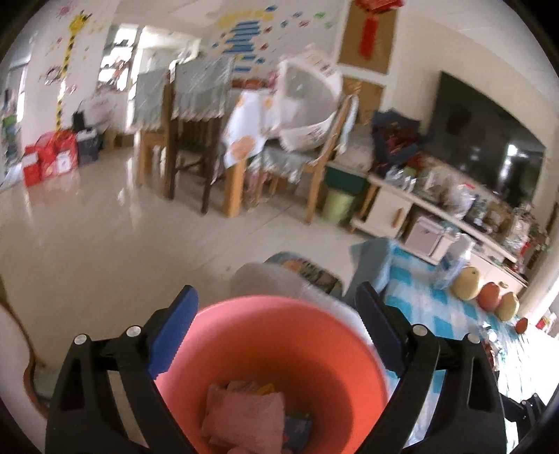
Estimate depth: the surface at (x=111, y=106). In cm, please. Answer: 173.9 centimetres
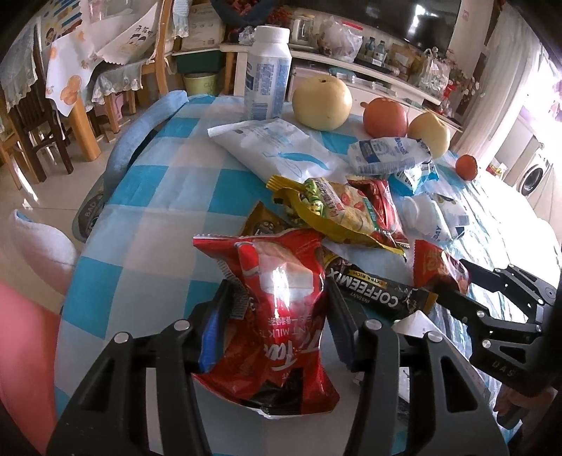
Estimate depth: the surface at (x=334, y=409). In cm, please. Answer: 9.1 centimetres
